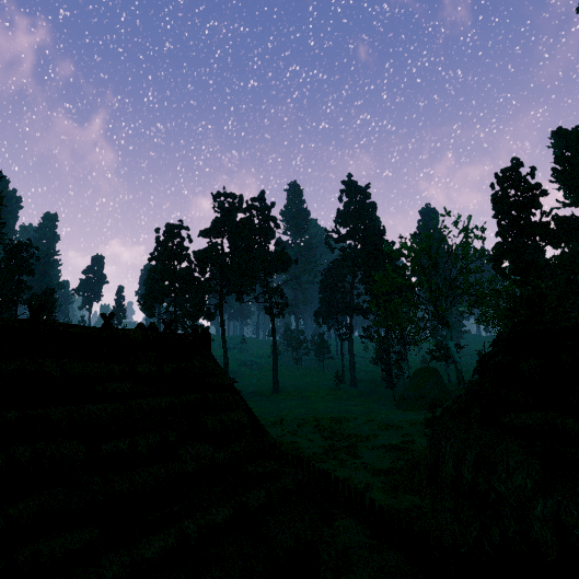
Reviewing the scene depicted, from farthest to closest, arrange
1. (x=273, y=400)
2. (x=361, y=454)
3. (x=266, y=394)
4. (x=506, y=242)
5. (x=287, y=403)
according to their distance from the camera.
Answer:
1. (x=266, y=394)
2. (x=273, y=400)
3. (x=287, y=403)
4. (x=506, y=242)
5. (x=361, y=454)

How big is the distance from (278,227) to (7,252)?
4475 centimetres

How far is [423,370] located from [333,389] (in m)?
21.4

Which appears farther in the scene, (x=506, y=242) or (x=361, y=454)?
(x=506, y=242)

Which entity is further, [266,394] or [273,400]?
[266,394]

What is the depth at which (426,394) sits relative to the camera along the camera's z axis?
4323 cm

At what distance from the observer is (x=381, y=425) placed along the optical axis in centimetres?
3419

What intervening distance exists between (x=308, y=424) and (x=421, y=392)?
54.6 ft

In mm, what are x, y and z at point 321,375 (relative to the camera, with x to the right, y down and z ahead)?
(6771, 18523, 76917)

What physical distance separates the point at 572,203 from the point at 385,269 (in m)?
30.8

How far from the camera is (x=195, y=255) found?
55129 mm

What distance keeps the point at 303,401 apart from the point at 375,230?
111ft

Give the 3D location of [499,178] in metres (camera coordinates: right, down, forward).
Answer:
(23.89, -12.64, 40.09)

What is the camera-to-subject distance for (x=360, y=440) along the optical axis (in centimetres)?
2815

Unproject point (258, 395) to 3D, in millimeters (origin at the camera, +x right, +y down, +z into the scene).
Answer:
(-5186, 17674, 59500)

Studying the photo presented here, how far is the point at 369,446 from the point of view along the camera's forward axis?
2583 cm

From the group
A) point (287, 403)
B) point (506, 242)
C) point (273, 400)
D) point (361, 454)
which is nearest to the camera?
point (361, 454)

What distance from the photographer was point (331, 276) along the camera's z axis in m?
73.6

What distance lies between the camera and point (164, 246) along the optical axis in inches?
2243

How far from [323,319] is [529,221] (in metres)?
41.9

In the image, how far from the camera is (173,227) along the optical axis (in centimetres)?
5959

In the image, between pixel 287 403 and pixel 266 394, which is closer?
pixel 287 403

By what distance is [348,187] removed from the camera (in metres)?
71.2
